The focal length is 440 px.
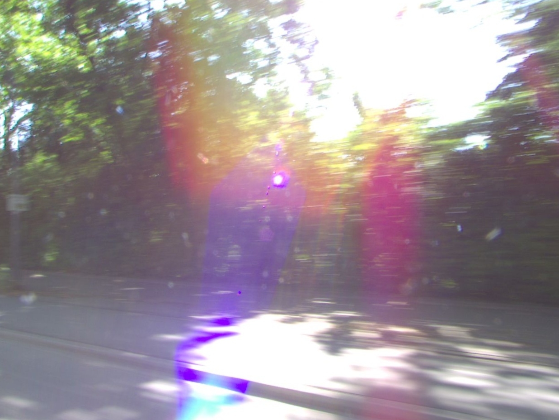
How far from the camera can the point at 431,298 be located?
9.88m

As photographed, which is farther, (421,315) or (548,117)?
(548,117)

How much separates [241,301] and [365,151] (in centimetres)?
554

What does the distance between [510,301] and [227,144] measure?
324 inches

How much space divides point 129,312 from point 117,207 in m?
6.53

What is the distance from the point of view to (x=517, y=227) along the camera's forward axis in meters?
8.47

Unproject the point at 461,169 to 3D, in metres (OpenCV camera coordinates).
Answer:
(3.95, -0.85, 10.04)

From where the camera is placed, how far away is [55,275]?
1523 centimetres

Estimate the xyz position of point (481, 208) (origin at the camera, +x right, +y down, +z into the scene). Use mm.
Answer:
(3887, -22, 8878)

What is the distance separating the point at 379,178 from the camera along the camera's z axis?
10.4 m

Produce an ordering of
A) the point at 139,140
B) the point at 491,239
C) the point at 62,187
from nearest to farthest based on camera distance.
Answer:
1. the point at 491,239
2. the point at 139,140
3. the point at 62,187

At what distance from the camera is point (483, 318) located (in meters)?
7.83

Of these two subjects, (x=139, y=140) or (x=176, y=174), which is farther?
(x=176, y=174)

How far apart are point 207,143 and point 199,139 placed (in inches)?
11.6

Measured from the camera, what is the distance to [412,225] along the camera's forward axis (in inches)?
377

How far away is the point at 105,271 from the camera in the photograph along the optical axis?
46.9ft

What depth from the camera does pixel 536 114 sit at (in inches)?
358

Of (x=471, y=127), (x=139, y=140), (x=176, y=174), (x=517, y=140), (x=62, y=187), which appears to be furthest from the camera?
(x=62, y=187)

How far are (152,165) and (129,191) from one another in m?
1.08

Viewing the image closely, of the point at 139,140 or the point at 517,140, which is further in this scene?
the point at 139,140

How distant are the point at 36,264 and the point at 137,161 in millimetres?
6990

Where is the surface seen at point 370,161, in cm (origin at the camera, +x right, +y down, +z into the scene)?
(216, -110, 1086)

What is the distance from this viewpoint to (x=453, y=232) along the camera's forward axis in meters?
9.10
